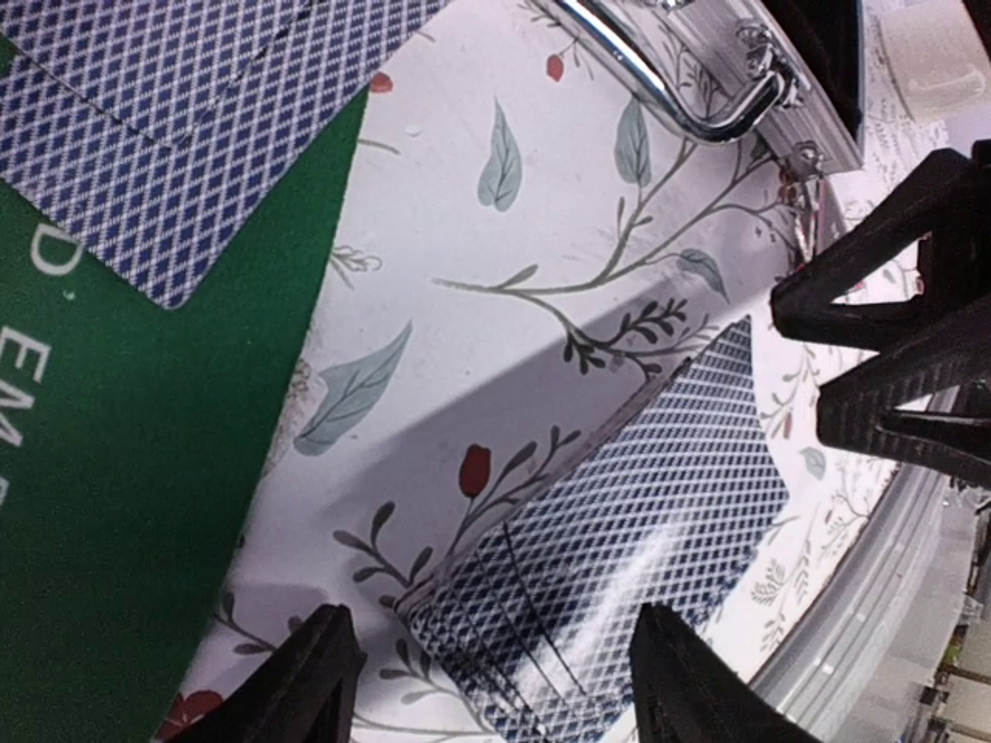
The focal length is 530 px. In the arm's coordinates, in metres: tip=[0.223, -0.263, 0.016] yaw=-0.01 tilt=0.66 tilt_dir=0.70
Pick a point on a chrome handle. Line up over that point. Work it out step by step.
Chrome handle: at (776, 78)
Spot straight below the gripper: (484, 623)
Error right in the image ≈ 0.093 m
Error up in the image ≈ 0.137 m
Image right, in the arm's axes = (cos(yaw), sin(yaw)) = (cos(-0.01), sin(-0.01)) = (1.000, -0.010)
Image up, in the arm's axes = (-sin(yaw), cos(yaw)) = (0.010, 1.000)
Move = error right × image right + error up × image up = 0.093 × (1.000, -0.010) + 0.137 × (0.010, 1.000) = (0.094, 0.136) m
Target = tip + move = (0.223, -0.263) + (0.094, 0.136) = (0.317, -0.127) m
Distance to move = √(0.094² + 0.136²) = 0.165 m
Lined up before the move (within 0.02 m)? 0.165 ≥ 0.02, so no
